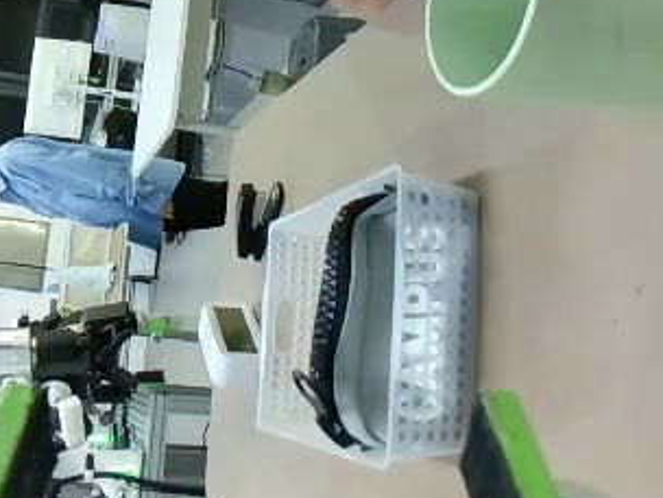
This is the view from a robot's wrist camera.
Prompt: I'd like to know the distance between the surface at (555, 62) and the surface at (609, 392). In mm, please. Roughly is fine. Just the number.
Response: 272

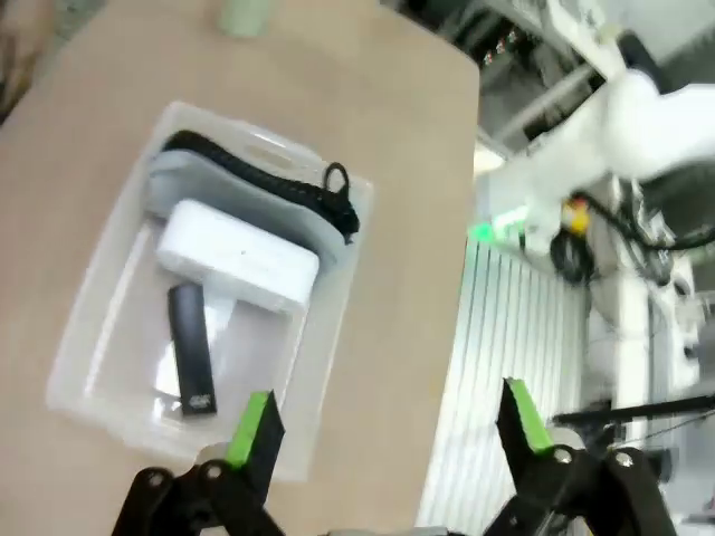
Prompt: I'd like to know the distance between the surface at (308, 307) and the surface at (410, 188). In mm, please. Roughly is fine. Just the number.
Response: 221

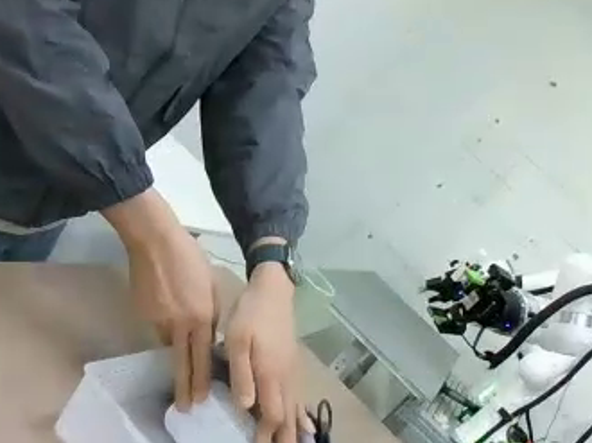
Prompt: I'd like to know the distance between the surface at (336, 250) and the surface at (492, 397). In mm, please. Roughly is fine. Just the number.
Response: 2097

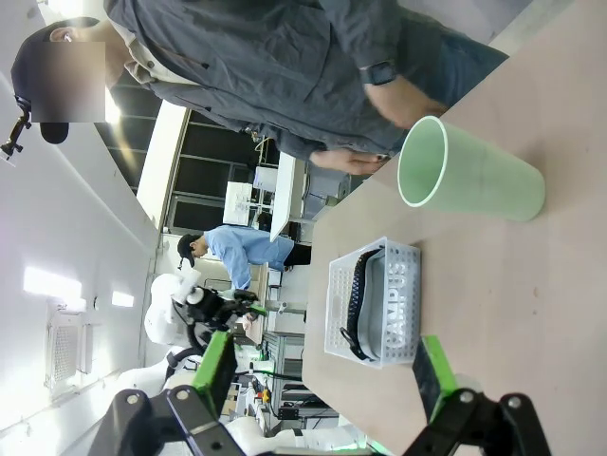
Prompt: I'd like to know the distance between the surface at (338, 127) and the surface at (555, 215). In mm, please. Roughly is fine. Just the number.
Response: 453

